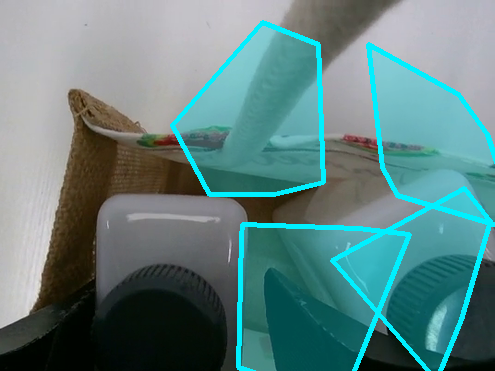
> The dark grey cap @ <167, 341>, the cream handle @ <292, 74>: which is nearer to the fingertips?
closer: the dark grey cap
